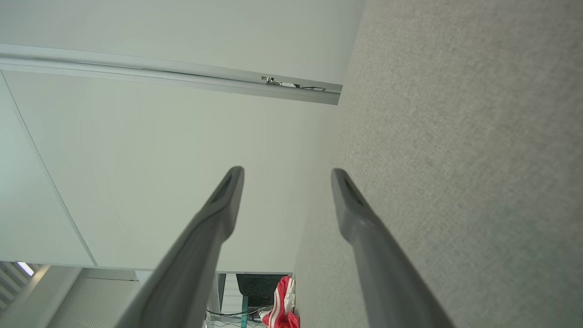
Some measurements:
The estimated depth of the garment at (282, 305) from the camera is 58.0 cm.
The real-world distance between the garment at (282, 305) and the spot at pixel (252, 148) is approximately 46.9 cm.
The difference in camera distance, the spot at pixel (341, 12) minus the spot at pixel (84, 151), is -15.1 cm.
